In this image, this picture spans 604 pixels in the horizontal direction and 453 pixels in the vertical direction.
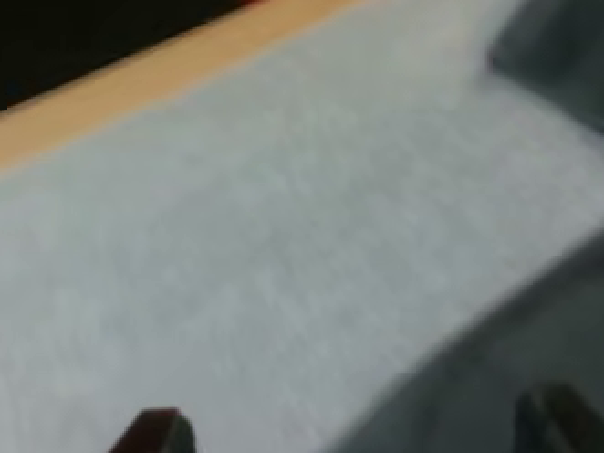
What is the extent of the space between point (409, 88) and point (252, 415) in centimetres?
19.8

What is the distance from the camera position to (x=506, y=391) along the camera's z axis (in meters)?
0.446

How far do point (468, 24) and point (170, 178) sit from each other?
0.179m

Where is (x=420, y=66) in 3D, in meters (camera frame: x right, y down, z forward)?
(0.061, -0.082, 0.572)

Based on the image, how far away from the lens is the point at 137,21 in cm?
83.9

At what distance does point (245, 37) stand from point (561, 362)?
0.253m

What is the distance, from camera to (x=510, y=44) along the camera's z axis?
0.550 meters

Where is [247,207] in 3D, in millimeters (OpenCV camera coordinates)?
(-26, -9, 524)

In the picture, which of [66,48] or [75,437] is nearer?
[75,437]

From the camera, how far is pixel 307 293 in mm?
489

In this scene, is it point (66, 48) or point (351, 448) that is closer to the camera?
point (351, 448)

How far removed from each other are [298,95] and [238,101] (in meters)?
0.031

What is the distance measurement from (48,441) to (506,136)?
254 millimetres

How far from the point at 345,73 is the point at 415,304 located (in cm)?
14.9

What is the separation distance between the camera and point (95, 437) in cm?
45.5

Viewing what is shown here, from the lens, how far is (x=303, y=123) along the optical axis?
1.823ft

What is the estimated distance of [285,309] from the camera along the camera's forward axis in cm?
48.5

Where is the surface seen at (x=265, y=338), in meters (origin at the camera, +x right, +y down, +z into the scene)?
(-0.016, 0.048, 0.476)

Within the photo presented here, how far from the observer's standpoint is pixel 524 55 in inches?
21.47

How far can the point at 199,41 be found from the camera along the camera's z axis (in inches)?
23.55

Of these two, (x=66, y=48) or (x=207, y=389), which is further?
(x=66, y=48)
